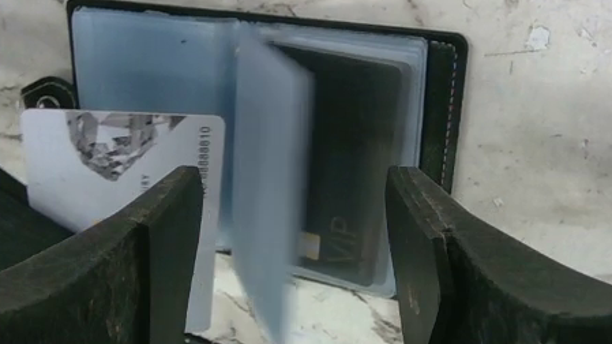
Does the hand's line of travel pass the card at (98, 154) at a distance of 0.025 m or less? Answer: no
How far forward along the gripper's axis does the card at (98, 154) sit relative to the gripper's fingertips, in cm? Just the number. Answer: 1.4
